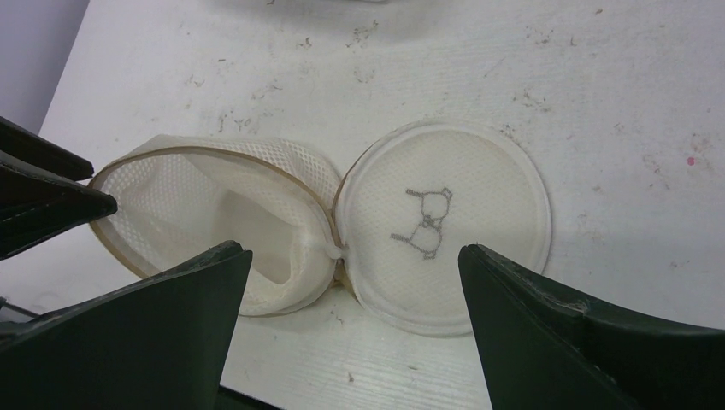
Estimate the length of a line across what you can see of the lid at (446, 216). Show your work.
Real size ~ 16.5 cm
Edges: (356, 293), (523, 152)
Size in the image = sqrt((523 - 356)**2 + (293 - 152)**2) = 219 px
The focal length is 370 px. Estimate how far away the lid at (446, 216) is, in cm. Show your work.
Distance from the camera = focal length * real size / size in the image = 370 * 16.5 / 219 = 27.9 cm
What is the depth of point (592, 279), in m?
0.233
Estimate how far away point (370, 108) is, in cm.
34.2
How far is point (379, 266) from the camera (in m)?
0.294
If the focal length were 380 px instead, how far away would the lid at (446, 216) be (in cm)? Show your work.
Distance from the camera = focal length * real size / size in the image = 380 * 16.5 / 219 = 28.6 cm
